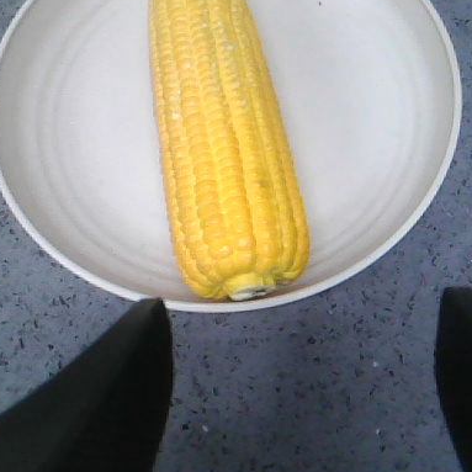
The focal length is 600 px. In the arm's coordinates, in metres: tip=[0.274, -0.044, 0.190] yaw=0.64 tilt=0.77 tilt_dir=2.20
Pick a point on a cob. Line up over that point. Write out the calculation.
Cob: at (236, 211)
Going straight down, the gripper lands at: (294, 375)
Offset right in the picture: about -0.021 m
Offset up in the picture: about 0.049 m
Picture right, in the arm's axes = (cos(yaw), sin(yaw)) = (cos(0.64), sin(0.64)) = (0.802, 0.597)
Picture up, in the arm's axes = (-sin(yaw), cos(yaw)) = (-0.597, 0.802)
Move = offset right * picture right + offset up * picture up = -0.021 * (0.802, 0.597) + 0.049 * (-0.597, 0.802) = (-0.046, 0.027) m
Goal = tip + move = (0.274, -0.044) + (-0.046, 0.027) = (0.228, -0.017) m
Distance to move = sqrt((-0.046)^2 + 0.027^2) = 0.053 m
Lined up before the move (within 0.02 m)? 0.053 >= 0.02, so no
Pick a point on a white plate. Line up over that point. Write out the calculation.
White plate: at (356, 42)
Going straight down, the gripper lands at: (294, 375)
Offset right in the picture: about 0.029 m
Offset up in the picture: about 0.151 m
Picture right, in the arm's axes = (cos(yaw), sin(yaw)) = (cos(0.64), sin(0.64)) = (0.802, 0.597)
Picture up, in the arm's axes = (-sin(yaw), cos(yaw)) = (-0.597, 0.802)
Move = offset right * picture right + offset up * picture up = 0.029 * (0.802, 0.597) + 0.151 * (-0.597, 0.802) = (-0.067, 0.138) m
Goal = tip + move = (0.274, -0.044) + (-0.067, 0.138) = (0.207, 0.094) m
Distance to move = sqrt((-0.067)^2 + 0.138^2) = 0.153 m
Lined up before the move (within 0.02 m)? 0.153 >= 0.02, so no
